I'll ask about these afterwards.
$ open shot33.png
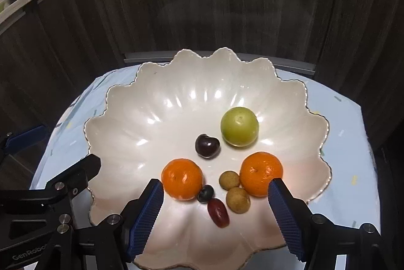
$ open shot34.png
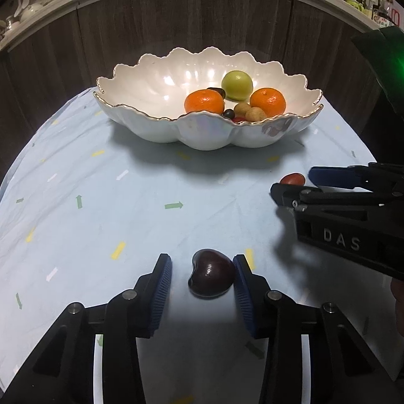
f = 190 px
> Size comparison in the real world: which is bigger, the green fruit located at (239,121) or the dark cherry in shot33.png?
green fruit
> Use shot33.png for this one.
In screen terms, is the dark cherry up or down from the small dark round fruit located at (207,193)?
up
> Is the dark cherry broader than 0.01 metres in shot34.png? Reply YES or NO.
YES
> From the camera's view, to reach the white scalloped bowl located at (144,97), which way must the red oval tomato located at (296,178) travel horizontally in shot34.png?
left
